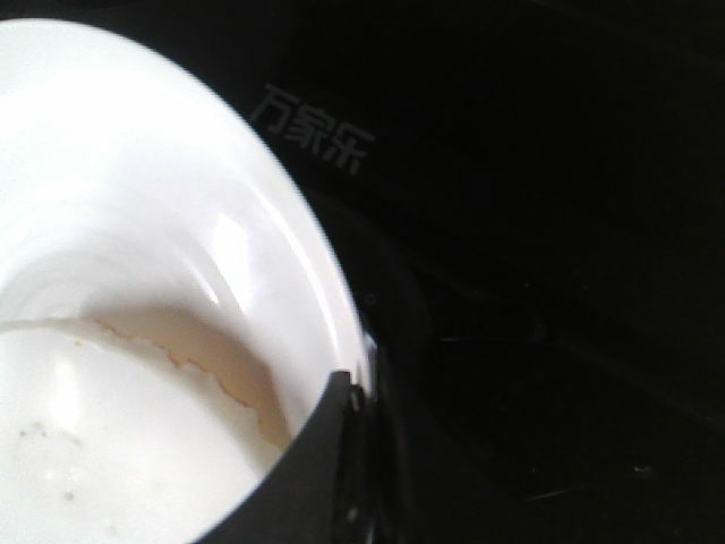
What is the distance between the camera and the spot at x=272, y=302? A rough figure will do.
Roughly 13 centimetres.
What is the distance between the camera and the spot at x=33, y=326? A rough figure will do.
Roughly 14 centimetres.
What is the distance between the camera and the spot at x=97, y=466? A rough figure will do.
Roughly 13 centimetres.
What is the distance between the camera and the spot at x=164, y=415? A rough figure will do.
Roughly 12 centimetres.
